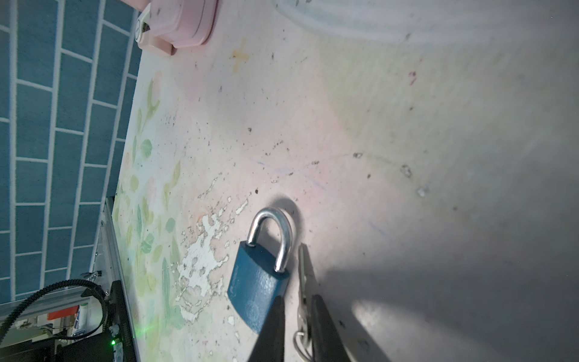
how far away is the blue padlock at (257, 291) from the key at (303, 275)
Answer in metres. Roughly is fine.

0.03 meters.

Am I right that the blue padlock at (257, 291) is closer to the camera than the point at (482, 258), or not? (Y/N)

N.

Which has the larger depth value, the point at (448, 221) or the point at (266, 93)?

The point at (266, 93).

